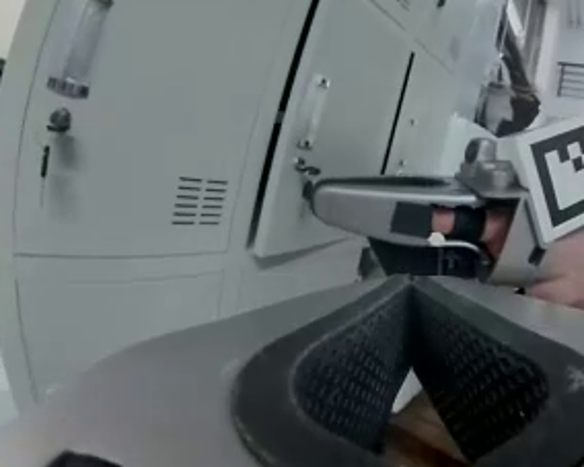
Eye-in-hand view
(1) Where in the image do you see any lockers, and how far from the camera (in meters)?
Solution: (169, 75), 0.328 m
